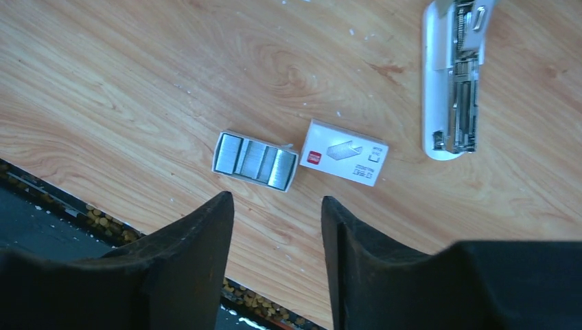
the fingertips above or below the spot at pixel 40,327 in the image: above
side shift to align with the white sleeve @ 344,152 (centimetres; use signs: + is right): 4
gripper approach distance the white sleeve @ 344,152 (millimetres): 51
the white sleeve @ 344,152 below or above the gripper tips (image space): above
